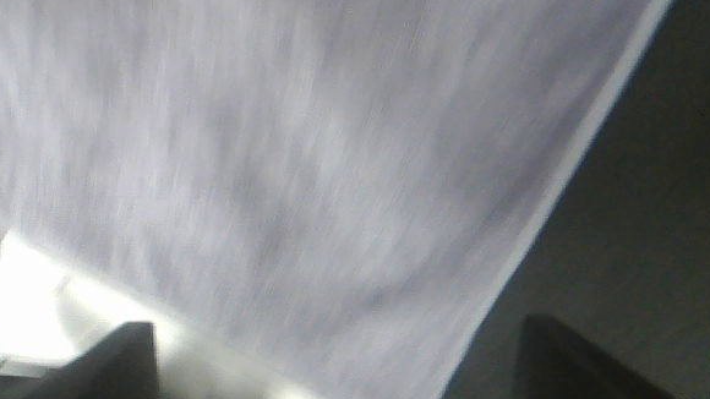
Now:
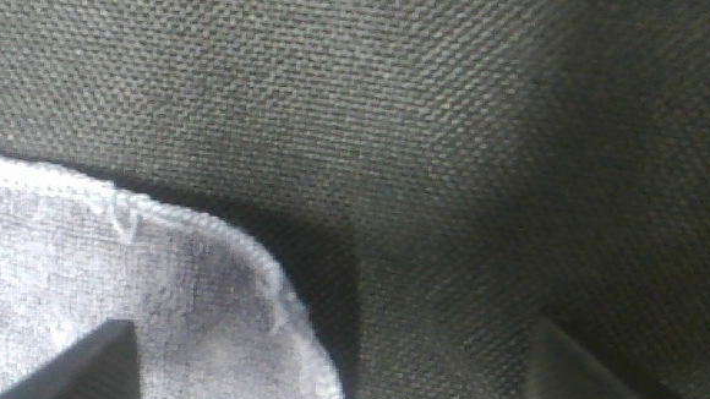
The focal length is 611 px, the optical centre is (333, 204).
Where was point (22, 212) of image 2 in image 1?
out of view
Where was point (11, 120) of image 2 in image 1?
out of view
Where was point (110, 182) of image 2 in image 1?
out of view
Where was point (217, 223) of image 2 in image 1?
out of view
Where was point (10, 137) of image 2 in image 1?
out of view
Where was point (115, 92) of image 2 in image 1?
out of view
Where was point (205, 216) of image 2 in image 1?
out of view
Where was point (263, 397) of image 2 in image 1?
out of view
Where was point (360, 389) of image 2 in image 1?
out of view
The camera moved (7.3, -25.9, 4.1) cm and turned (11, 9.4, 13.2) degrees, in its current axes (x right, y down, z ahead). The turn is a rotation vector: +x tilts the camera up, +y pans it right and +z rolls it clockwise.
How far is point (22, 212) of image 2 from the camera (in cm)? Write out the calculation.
In image 1: out of view, so can't triangulate
Estimated depth: about 13.0 cm
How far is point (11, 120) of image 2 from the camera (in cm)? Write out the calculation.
In image 1: out of view, so can't triangulate
Estimated depth: about 12.6 cm
